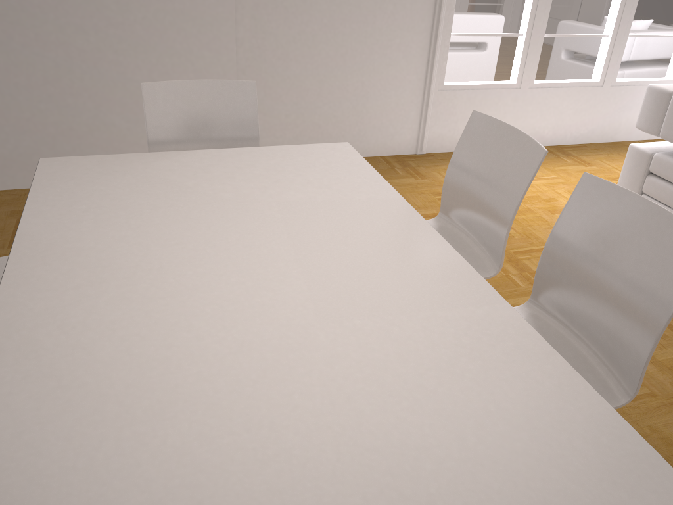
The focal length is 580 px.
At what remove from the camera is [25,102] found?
337cm

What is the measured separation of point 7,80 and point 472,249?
276 cm

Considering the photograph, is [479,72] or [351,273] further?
[479,72]

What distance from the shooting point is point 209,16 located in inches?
136

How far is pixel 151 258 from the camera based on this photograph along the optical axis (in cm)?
156

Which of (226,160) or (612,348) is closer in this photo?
(612,348)

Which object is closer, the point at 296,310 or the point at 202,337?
the point at 202,337

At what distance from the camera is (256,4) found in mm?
3683

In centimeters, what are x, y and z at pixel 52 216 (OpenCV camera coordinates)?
(-85, -7, 174)

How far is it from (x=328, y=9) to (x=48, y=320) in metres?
3.11

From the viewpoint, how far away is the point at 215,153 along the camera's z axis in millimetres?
2284

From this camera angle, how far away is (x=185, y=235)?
5.54 ft

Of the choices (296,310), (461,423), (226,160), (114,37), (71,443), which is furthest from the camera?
(114,37)

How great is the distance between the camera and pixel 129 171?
2073 millimetres

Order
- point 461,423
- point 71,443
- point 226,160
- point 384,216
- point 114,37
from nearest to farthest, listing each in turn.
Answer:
1. point 71,443
2. point 461,423
3. point 384,216
4. point 226,160
5. point 114,37

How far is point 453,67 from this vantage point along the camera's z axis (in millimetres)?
4370

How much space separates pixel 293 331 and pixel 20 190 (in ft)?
9.67

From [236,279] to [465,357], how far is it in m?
0.60

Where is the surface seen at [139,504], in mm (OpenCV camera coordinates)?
(-309, 412, 911)

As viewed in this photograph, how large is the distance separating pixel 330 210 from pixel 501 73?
3172mm

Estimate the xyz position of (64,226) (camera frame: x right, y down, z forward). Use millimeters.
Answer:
(-788, -40, 1690)

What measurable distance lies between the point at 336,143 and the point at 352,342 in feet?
4.38

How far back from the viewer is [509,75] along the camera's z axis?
179 inches
